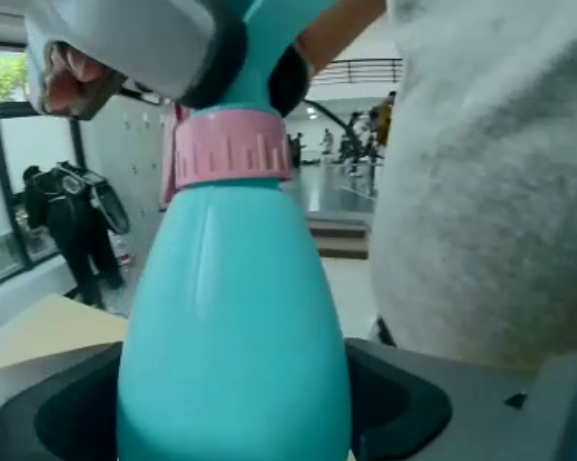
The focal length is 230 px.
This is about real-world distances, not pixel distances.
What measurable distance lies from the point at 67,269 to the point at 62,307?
1.699 metres

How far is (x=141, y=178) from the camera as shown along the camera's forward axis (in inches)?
79.33

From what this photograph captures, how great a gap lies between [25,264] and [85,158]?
1331 millimetres

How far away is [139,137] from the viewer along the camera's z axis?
193.6 centimetres

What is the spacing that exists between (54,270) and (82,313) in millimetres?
1726

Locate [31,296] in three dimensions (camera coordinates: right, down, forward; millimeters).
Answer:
(-2079, 585, 1154)

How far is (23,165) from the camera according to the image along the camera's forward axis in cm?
122.3

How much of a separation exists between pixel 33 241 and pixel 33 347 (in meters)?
2.034

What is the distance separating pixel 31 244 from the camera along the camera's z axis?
1352 millimetres

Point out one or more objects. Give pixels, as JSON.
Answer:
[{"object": "teal spray bottle", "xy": [236, 376]}, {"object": "pink collar", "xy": [230, 153]}]

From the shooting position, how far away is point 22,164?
1.206 m

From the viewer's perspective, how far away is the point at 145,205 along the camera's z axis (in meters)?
2.114

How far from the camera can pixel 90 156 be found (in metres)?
1.864

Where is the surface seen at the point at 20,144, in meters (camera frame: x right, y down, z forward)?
(-2.359, -0.830, 1.160)

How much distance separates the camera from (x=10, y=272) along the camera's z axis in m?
1.132
